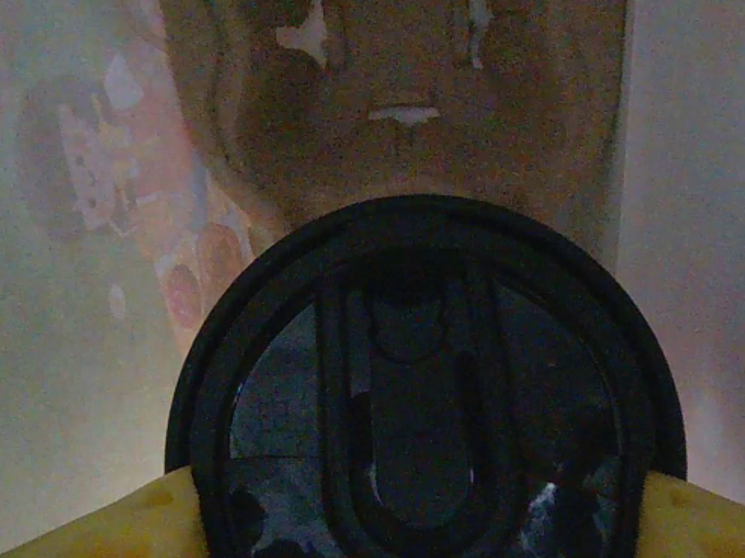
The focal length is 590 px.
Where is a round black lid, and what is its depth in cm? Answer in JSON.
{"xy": [426, 410], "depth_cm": 8.6}
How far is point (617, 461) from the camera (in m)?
0.084
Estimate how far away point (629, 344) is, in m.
0.089
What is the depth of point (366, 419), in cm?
8.7
